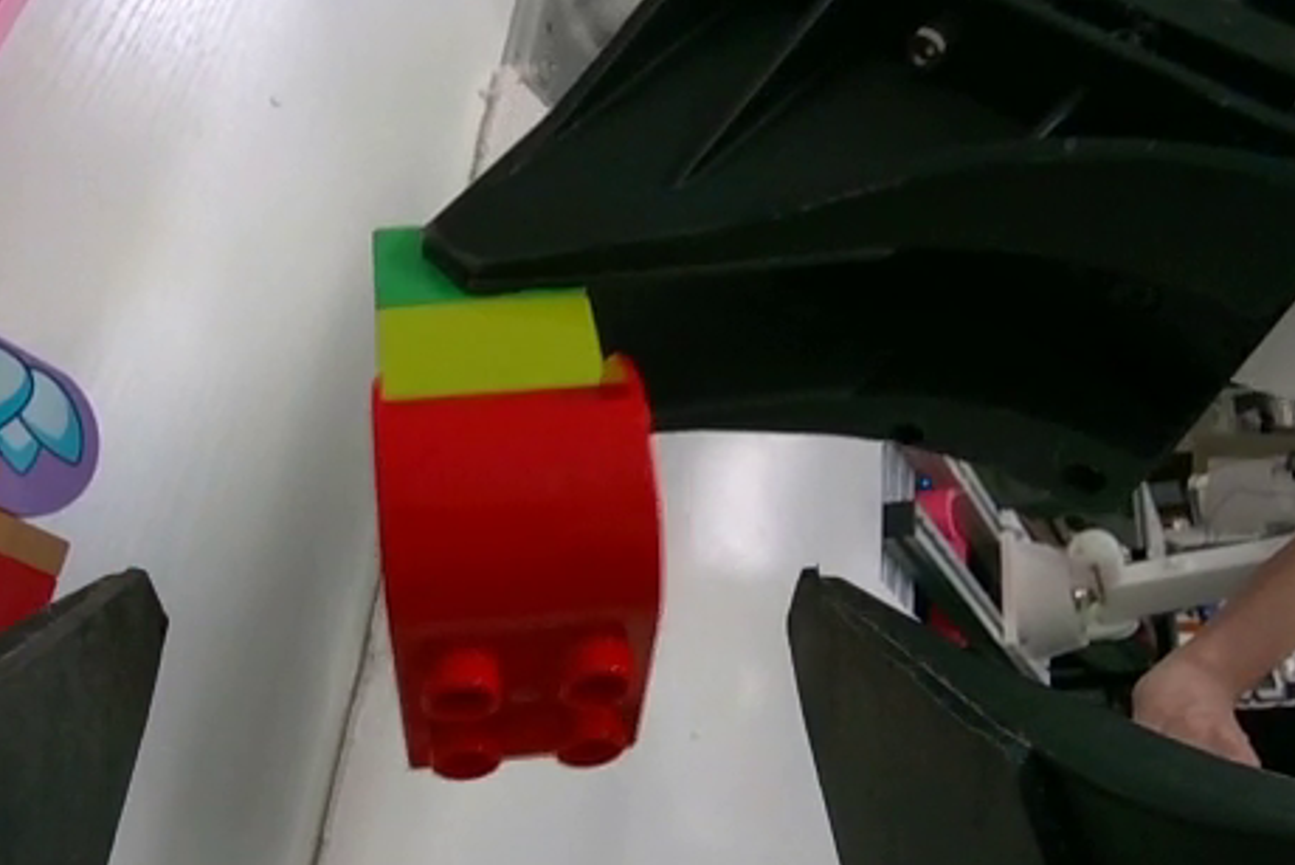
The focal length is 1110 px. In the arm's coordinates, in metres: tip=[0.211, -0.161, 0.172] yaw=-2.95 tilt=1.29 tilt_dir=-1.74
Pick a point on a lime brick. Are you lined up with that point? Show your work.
Lime brick: pixel (519, 342)
Going straight down, the gripper lands at: (470, 606)
Offset right in the image ≈ 0.002 m
Offset up in the image ≈ 0.036 m
Image right, in the arm's axes = (cos(yaw), sin(yaw)) = (cos(-2.95), sin(-2.95)) = (-0.982, -0.190)
Image up, in the arm's axes = (-sin(yaw), cos(yaw)) = (0.190, -0.982)
Move = offset right * image right + offset up * image up = 0.002 * (-0.982, -0.190) + 0.036 * (0.190, -0.982) = (0.005, -0.036) m
New position = tip + move = (0.211, -0.161) + (0.005, -0.036) = (0.216, -0.197) m
Length of the move = sqrt(0.005^2 + (-0.036)^2) = 0.036 m
Lined up (within 0.02 m)? 0.036 >= 0.02, so no
